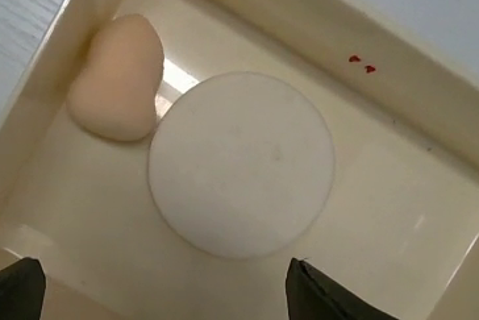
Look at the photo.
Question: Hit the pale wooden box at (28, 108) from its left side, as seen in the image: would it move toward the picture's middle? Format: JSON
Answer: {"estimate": "yes"}

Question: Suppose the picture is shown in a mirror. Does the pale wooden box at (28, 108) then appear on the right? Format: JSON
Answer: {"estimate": "yes"}

